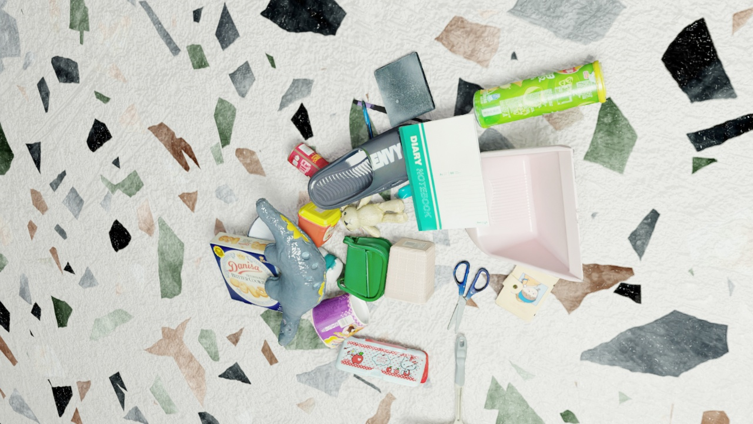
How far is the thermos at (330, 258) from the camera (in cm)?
122.1
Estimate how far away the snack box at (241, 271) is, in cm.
124.8
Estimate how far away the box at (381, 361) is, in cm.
119.8
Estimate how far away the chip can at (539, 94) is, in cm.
94.7
